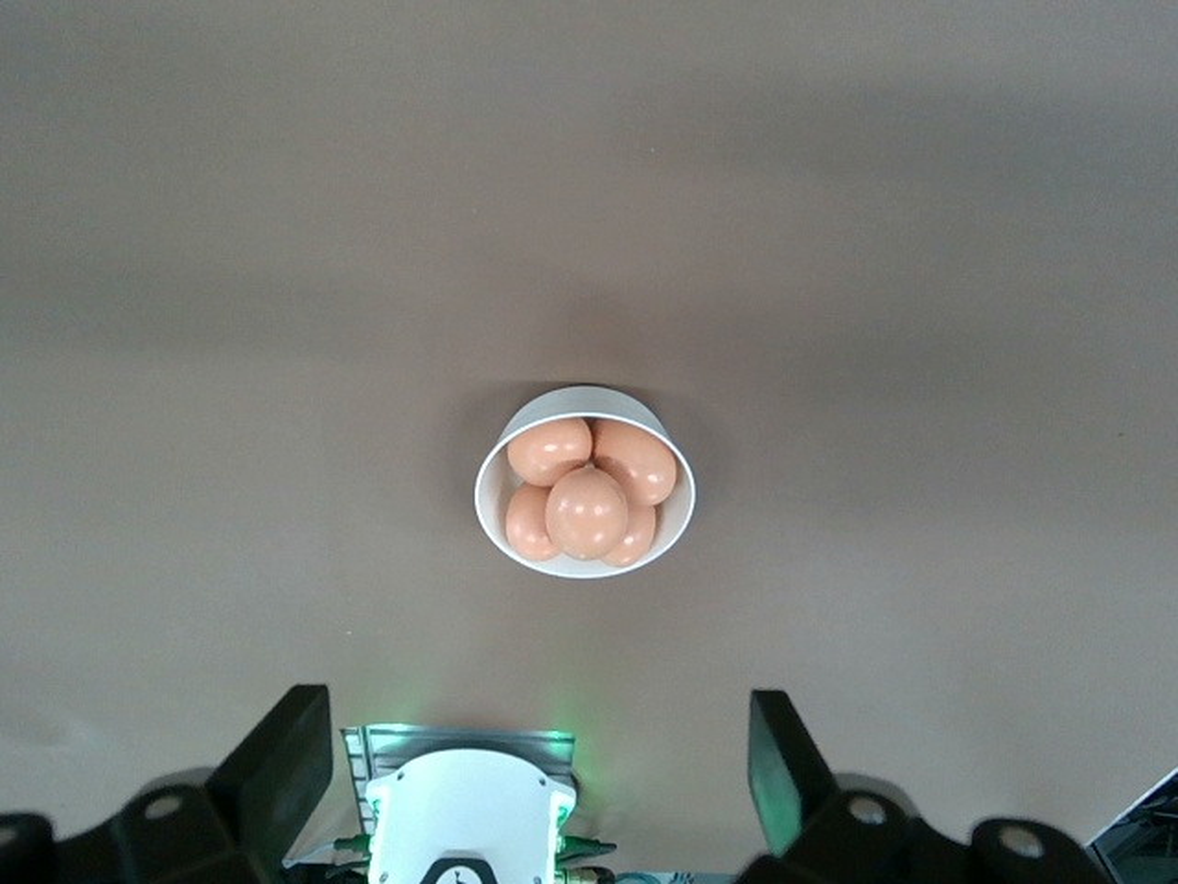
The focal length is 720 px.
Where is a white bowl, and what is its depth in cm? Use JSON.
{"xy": [497, 483], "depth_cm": 39.9}
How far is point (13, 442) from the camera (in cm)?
40.9
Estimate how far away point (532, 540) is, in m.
0.392
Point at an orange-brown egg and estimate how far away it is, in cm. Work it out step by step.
Position in the image: (628, 452)
Opposite edges: (613, 478), (656, 437)
Size in the image = sqrt((656 - 613)**2 + (478 - 437)**2) = 59 px
Physical size ~ 3.1 cm
Distance from the camera = focal length * physical size / size in the image = 720 * 3.1 / 59 = 37.8 cm
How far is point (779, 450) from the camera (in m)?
0.425
